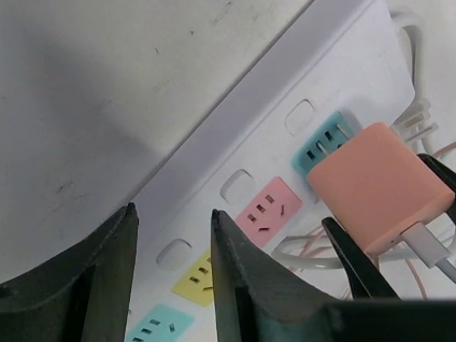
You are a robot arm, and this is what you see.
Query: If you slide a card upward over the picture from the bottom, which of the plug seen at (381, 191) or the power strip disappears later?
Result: The power strip
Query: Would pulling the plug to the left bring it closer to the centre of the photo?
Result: Yes
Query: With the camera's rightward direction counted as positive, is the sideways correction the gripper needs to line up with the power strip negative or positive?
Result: Positive
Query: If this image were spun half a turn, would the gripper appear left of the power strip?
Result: No
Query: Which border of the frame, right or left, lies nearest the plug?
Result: Right
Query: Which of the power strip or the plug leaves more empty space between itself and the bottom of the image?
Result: The power strip
